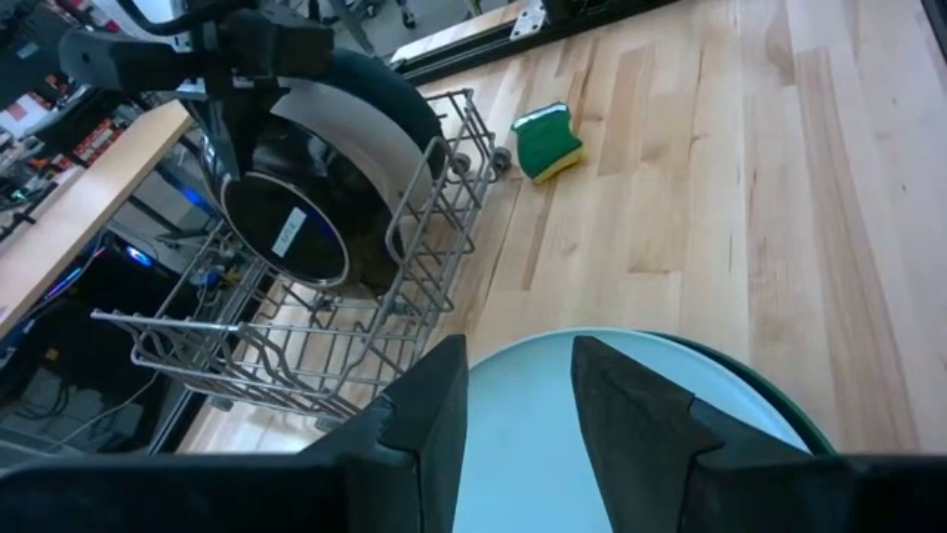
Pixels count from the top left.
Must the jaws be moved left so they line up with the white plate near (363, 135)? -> Yes.
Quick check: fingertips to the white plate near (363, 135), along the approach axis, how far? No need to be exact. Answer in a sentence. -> Counting only the direction the gripper points, the white plate near (363, 135) is ahead of the jaw tips by 33 cm.
